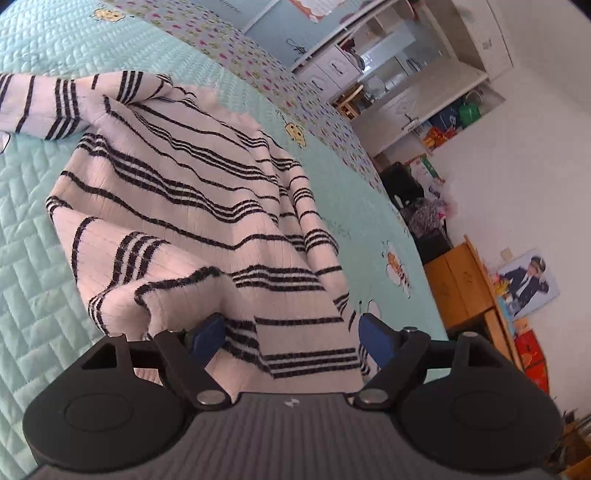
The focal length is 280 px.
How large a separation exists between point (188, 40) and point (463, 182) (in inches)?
88.67

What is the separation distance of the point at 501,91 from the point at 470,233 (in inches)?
66.30

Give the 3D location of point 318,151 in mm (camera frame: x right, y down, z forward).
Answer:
(76, -276, 730)

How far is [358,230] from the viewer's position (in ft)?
2.031

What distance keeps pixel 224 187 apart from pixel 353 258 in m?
0.294

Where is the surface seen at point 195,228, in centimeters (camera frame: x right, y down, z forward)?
(-9.3, -2.1, 25.5)

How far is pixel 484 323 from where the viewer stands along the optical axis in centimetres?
118.6

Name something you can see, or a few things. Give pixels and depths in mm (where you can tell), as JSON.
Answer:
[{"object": "pink ribbed sweater", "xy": [192, 199], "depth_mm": 270}, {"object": "quilted mint bedspread", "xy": [33, 229]}]

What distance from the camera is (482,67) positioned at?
180.6 cm

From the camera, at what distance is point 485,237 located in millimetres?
1691

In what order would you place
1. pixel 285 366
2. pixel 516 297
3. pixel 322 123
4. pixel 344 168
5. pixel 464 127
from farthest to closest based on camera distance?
pixel 464 127, pixel 516 297, pixel 322 123, pixel 344 168, pixel 285 366

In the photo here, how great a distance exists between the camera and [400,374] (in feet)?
0.219

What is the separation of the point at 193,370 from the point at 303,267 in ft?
0.730

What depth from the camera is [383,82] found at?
175.17 inches

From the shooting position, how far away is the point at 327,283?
1.027 feet

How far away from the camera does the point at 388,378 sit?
66mm

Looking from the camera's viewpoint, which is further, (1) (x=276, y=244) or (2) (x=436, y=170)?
(2) (x=436, y=170)

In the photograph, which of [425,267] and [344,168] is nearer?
[344,168]
